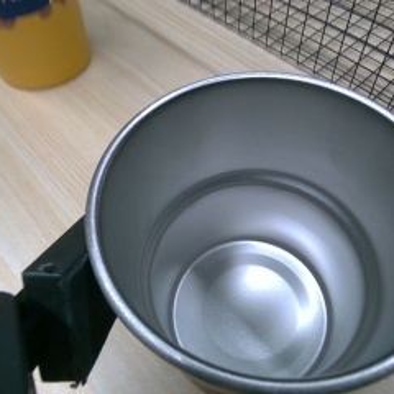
In this image, the depth of the steel cup at (276, 228) is roughly 0.12 metres.
In this image, the depth of the surface at (27, 177) is roughly 0.19 metres.
In this image, the depth of the surface at (355, 58) is roughly 0.23 metres.
In this image, the depth of the surface at (289, 212) is roughly 0.11 metres.
In this image, the depth of the surface at (151, 273) is roughly 0.10 metres.
In this image, the depth of the surface at (61, 263) is roughly 0.07 metres.
